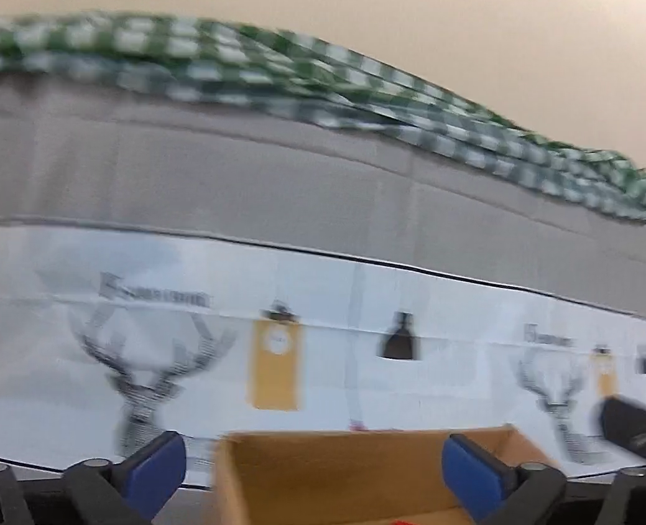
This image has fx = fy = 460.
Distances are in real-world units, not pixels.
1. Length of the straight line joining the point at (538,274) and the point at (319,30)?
Roughly 530 mm
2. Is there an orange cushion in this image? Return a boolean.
False
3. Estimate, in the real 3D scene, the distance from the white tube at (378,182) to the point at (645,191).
I can't tell, because I don't see any white tube.
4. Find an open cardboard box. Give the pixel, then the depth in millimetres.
(323,488), 329 mm
